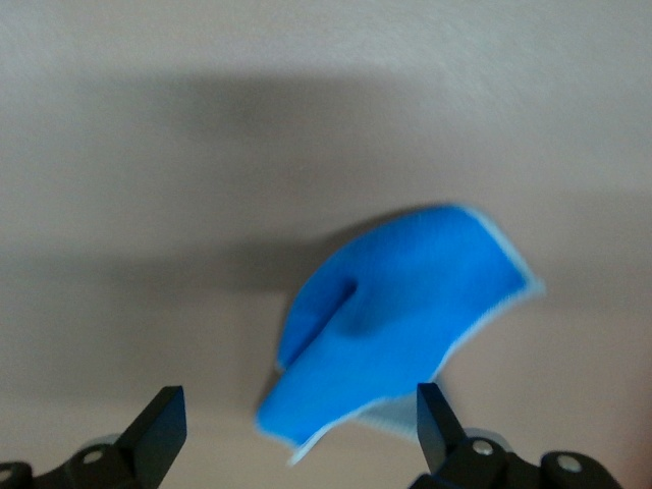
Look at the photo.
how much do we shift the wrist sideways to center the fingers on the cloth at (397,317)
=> right: 5.2 centimetres
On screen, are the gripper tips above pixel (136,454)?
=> yes
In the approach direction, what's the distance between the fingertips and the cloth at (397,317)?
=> 6.7 centimetres
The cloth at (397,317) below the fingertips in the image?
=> no
